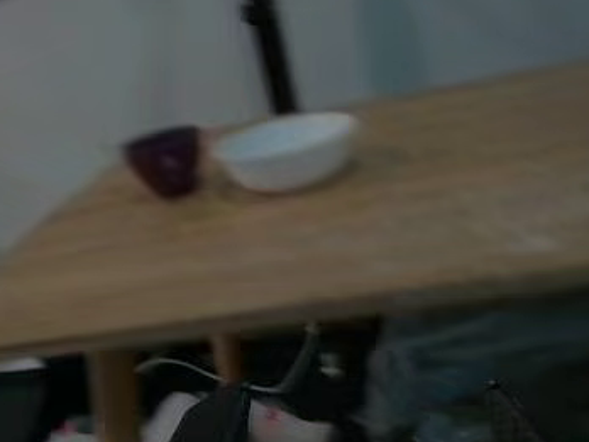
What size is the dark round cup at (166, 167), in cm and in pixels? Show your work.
Actual size ≈ 7.3 cm
Edge pixels: (159, 131), (173, 197)
Size in pixels = sqrt((173 - 159)^2 + (197 - 131)^2) = 67 px
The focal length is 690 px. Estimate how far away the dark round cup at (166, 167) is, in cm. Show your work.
Depth = focal length * actual size / size in pixels = 690 * 7.3 / 67 = 75.2 cm
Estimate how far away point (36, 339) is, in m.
0.527
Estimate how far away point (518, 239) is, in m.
0.487
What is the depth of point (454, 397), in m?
0.787
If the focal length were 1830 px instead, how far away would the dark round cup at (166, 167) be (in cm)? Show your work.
Depth = focal length * actual size / size in pixels = 1830 * 7.3 / 67 = 199.4 cm
